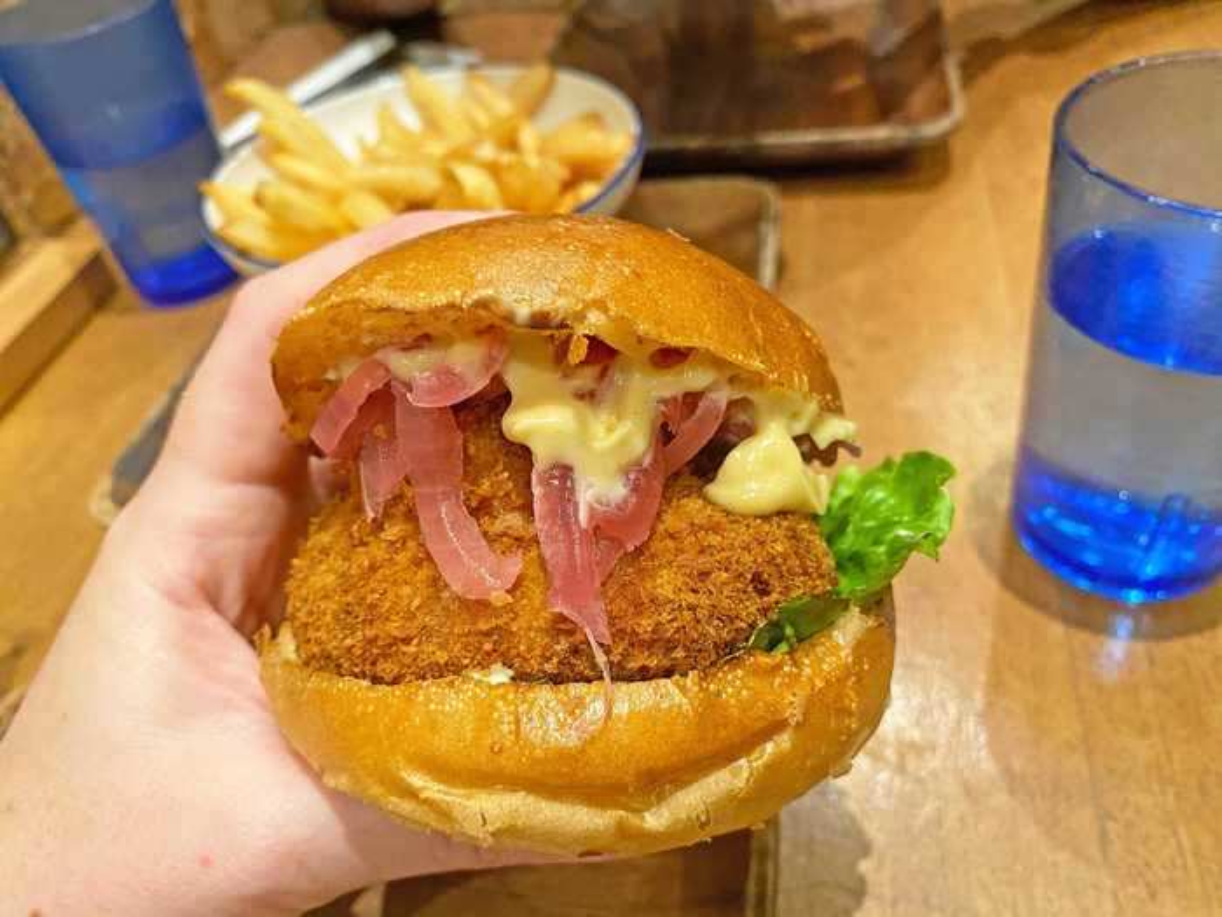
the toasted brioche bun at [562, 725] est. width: 11 cm
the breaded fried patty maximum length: 10 cm
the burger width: 11 cm
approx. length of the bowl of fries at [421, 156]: 13 cm
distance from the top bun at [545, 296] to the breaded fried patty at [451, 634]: 6 cm
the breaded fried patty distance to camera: 29 cm
